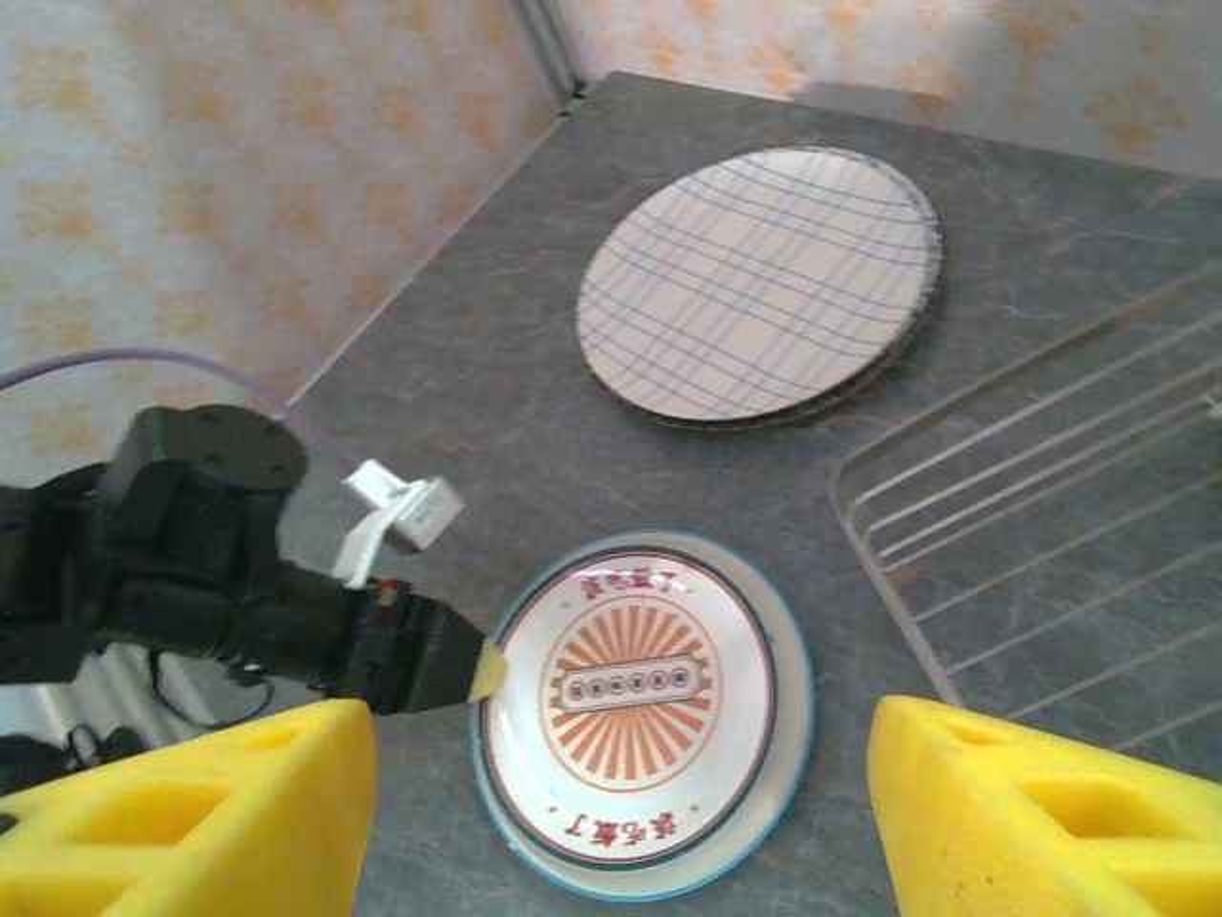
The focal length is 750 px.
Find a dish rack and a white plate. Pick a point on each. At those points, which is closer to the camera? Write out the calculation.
Dish rack: pixel (1033, 526), depth ≈ 41.3 cm
White plate: pixel (774, 272), depth ≈ 54.0 cm
Compare the depths: 41.3 < 54.0
Closer: dish rack
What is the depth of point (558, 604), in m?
0.473
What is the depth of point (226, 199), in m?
0.665
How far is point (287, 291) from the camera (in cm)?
74.1
